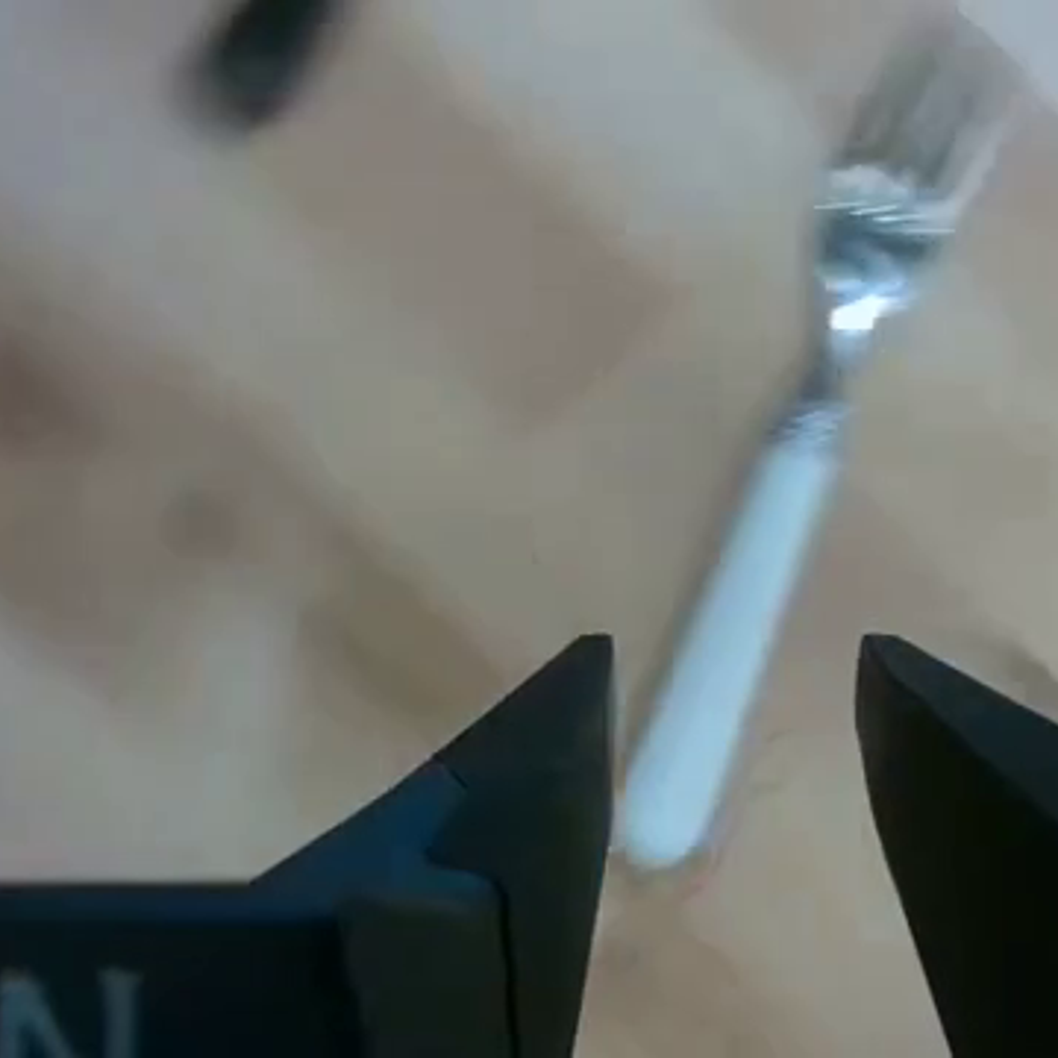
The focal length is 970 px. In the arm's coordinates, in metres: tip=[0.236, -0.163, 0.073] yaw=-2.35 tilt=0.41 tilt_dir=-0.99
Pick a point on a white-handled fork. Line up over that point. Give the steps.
White-handled fork: at (780, 559)
Where the gripper would land: (683, 640)
Offset right in the image ≈ 0.019 m
Offset up in the image ≈ 0.016 m
Image right, in the arm's axes = (cos(yaw), sin(yaw)) = (cos(-2.35), sin(-2.35)) = (-0.703, -0.711)
Image up, in the arm's axes = (-sin(yaw), cos(yaw)) = (0.711, -0.703)
Move = offset right * image right + offset up * image up = 0.019 * (-0.703, -0.711) + 0.016 * (0.711, -0.703) = (-0.002, -0.025) m
Goal = tip + move = (0.236, -0.163) + (-0.002, -0.025) = (0.234, -0.188) m
Length of the move = sqrt((-0.002)^2 + (-0.025)^2) = 0.025 m
Lined up before moving (within 0.02 m)? 0.025 >= 0.02, so no
